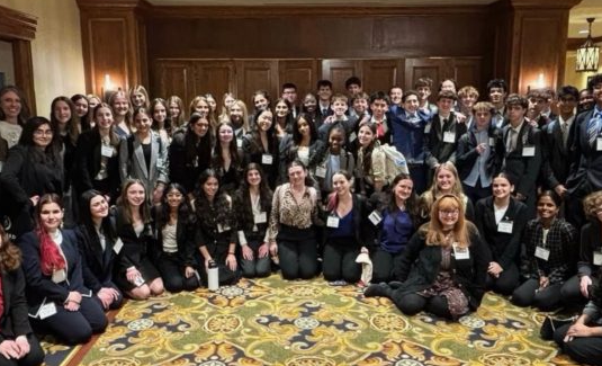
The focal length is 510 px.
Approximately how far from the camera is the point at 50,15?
18.3ft

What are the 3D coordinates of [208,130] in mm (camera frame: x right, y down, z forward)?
(-805, -461, 4476)

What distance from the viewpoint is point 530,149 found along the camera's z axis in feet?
13.8

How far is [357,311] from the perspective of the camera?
3.70 meters

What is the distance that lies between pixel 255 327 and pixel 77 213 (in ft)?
6.06

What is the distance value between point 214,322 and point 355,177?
186 centimetres

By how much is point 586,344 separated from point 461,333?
71cm

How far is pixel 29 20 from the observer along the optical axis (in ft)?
16.0

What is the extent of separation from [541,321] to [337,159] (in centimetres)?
205

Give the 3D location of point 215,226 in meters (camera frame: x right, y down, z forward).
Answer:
(-0.72, 0.37, 4.36)

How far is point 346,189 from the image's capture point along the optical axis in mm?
4304

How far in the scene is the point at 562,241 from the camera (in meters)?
3.69

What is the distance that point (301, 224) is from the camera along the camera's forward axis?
4466mm

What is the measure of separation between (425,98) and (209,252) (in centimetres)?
264

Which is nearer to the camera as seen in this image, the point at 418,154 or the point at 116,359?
the point at 116,359

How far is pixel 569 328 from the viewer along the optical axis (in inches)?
120

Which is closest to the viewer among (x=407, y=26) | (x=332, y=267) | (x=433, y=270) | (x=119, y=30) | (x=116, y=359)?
(x=116, y=359)

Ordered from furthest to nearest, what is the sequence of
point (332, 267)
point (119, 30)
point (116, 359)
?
point (119, 30)
point (332, 267)
point (116, 359)

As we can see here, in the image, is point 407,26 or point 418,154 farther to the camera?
point 407,26

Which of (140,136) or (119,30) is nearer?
(140,136)

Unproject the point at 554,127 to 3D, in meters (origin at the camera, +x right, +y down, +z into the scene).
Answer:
(2.10, -0.46, 4.29)

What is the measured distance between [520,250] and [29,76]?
4.70 m

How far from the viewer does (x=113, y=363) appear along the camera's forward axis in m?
2.98
